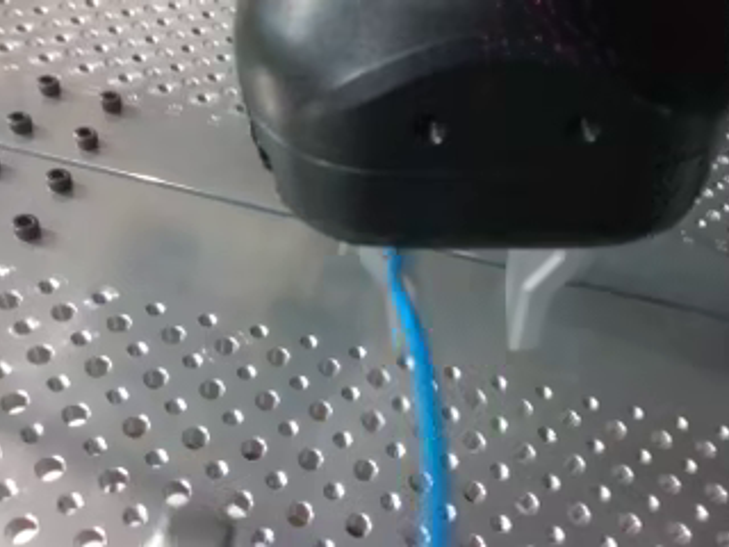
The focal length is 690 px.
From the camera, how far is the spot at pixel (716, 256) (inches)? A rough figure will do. Around 14 inches.
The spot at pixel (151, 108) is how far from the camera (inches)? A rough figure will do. The depth is 14 inches.
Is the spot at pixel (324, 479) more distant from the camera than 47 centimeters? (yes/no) No
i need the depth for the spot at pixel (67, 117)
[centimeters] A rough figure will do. Its depth is about 34 centimeters.
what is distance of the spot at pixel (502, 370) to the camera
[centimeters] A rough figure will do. I'd estimate 29 centimeters.
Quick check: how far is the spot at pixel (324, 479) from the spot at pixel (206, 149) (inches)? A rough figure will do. It's about 7 inches.
